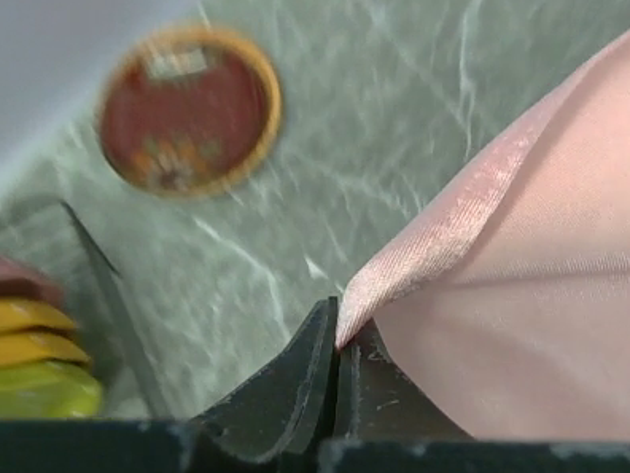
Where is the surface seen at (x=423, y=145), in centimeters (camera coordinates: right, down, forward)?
(10.4, -8.6, 58.4)

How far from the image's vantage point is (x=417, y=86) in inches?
23.72

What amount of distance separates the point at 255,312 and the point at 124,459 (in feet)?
1.751

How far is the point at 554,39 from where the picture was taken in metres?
0.597

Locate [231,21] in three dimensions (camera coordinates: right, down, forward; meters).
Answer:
(-0.085, -0.221, 0.651)

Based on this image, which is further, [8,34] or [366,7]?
[366,7]

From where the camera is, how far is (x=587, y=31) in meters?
0.595

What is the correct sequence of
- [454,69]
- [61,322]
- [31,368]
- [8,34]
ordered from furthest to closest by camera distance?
1. [454,69]
2. [8,34]
3. [61,322]
4. [31,368]

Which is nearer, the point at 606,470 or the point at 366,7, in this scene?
the point at 606,470

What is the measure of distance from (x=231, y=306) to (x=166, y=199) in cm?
12.3

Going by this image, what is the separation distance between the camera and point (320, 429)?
80 mm

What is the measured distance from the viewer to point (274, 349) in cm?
55.1

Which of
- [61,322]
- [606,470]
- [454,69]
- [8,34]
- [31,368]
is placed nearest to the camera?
[606,470]

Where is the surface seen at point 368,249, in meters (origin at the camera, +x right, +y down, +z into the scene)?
(0.049, 0.012, 0.564)

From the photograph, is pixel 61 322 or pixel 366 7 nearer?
pixel 61 322

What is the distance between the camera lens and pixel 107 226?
0.605 m

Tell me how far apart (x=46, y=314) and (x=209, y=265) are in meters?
0.150

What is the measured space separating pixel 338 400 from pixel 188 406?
1.598 ft

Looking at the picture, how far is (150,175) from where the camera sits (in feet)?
1.919

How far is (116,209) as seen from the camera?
60.9 centimetres

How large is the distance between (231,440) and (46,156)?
62.6 centimetres

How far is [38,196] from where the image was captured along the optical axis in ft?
2.048

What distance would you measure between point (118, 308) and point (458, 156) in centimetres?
34.2
